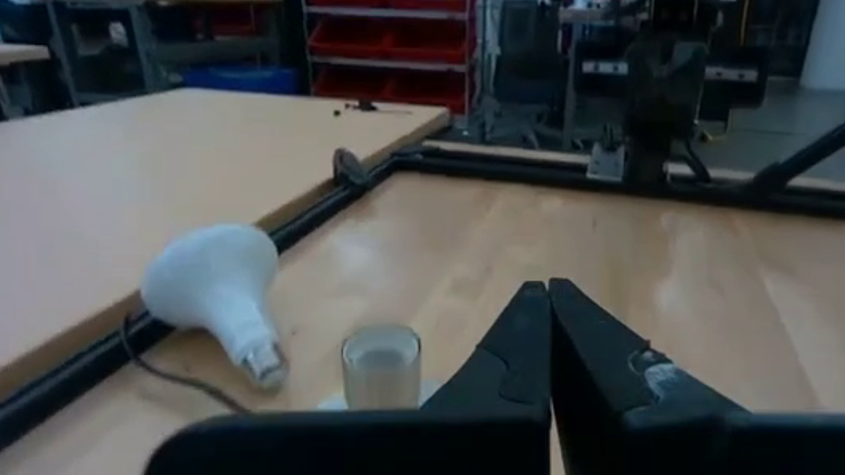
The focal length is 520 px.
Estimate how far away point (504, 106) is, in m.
3.767
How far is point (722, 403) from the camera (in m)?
0.062
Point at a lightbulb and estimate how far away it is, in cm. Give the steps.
Position in the image: (210, 275)
Endpoints: (211, 331), (270, 241)
Apparent size = sqrt((270 - 211)^2 + (331 - 241)^2) = 108 px
Real size ≈ 7.7 cm
Distance = focal length * real size / apparent size = 520 * 7.7 / 108 = 37.1 cm
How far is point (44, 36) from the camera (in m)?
3.037
